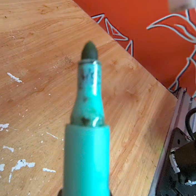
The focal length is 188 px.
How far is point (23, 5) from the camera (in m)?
0.469
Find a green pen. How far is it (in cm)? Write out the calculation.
Location: (86, 177)
Opposite edges: (64, 153), (109, 153)
Size in pixels = 109 − 64 = 45 px
Real size ≈ 1.4 cm
Distance = focal length × real size ÷ size in pixels = 188 × 1.4 ÷ 45 = 5.8 cm
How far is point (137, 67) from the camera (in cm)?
56.4
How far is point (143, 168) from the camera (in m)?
0.345
